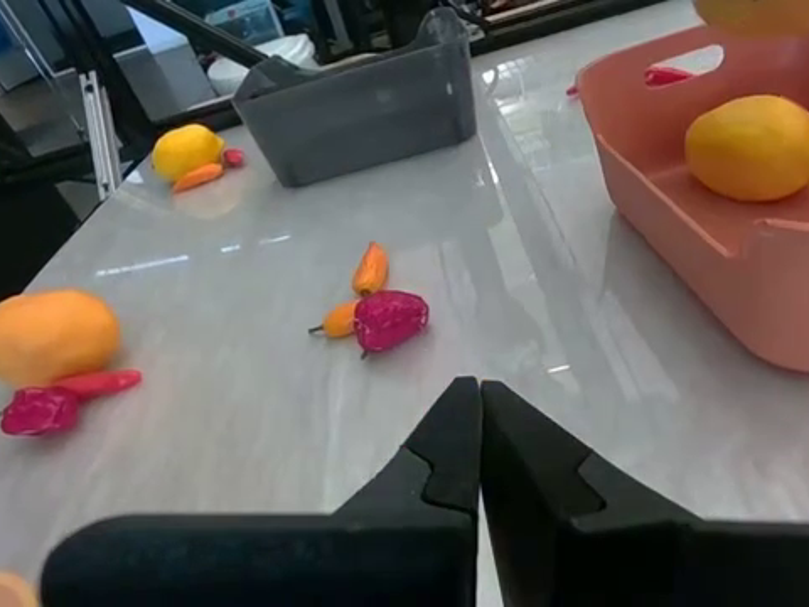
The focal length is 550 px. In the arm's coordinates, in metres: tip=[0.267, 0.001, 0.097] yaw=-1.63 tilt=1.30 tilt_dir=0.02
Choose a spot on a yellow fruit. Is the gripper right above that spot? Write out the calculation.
Yellow fruit: pixel (757, 140)
Where the gripper would land: below the picture
Gap right in the picture ≈ 0.142 m
Gap up in the picture ≈ 0.193 m
Picture right, in the arm's axes = (cos(yaw), sin(yaw)) = (cos(-1.63), sin(-1.63)) = (-0.059, -0.998)
Picture up, in the arm's axes = (-sin(yaw), cos(yaw)) = (0.998, -0.059)
Move = gap right × picture right + gap up × picture up = 0.142 × (-0.059, -0.998) + 0.193 × (0.998, -0.059) = (0.184, -0.153) m
Target = tip + move = (0.267, 0.001) + (0.184, -0.153) = (0.451, -0.152) m
Distance to move = √(0.184² + (-0.153)²) = 0.239 m
Lined up (within 0.02 m)? 0.239 ≥ 0.02, so no
